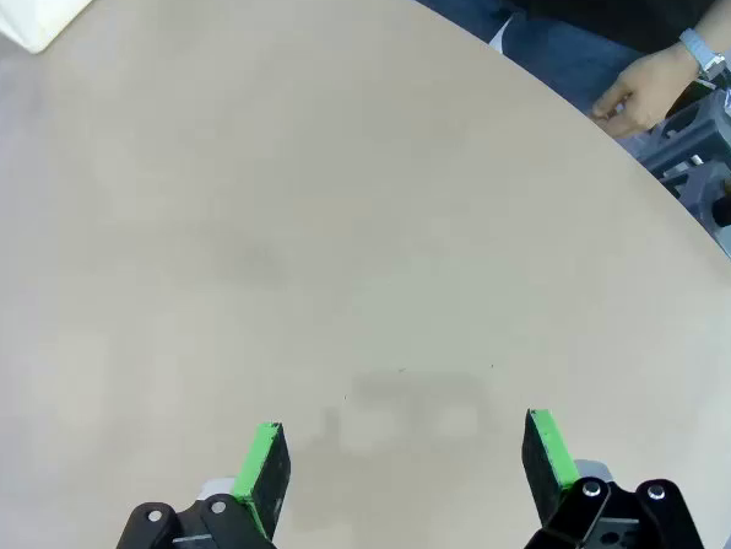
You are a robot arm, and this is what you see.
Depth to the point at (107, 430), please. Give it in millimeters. 233
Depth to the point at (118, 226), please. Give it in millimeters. 260
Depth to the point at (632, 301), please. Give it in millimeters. 267
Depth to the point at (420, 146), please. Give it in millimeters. 282
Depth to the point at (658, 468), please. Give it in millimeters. 242
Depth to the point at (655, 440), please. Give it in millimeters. 247
